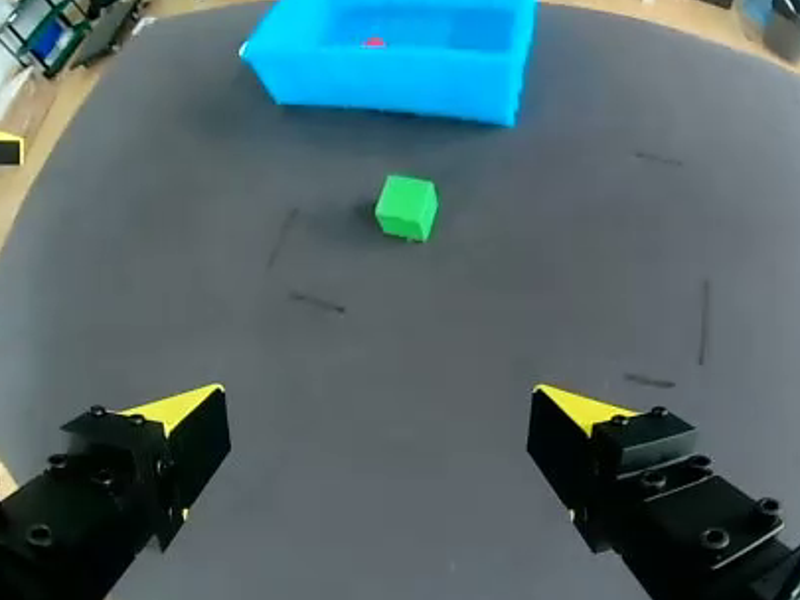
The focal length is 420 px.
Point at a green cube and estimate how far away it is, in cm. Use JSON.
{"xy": [409, 204], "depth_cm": 26.0}
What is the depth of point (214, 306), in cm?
29.5
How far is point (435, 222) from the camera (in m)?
0.28
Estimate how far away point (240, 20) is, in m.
0.46
